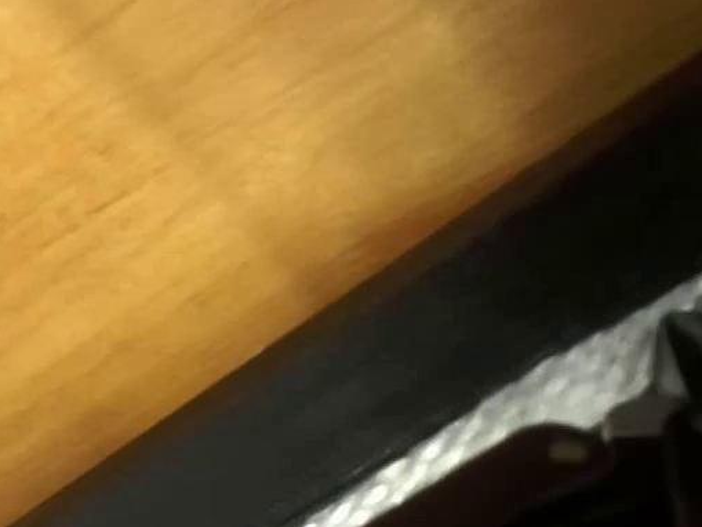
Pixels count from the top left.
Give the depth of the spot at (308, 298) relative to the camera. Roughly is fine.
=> 237 mm
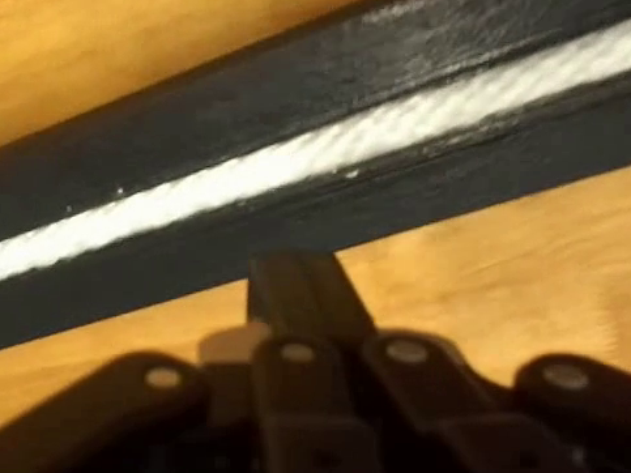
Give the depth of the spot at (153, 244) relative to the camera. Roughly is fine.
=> 304 mm
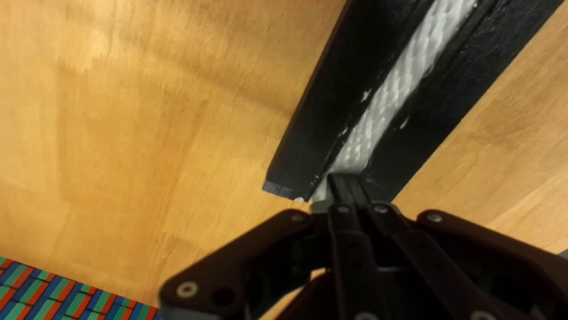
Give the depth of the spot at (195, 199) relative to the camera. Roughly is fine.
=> 273 mm
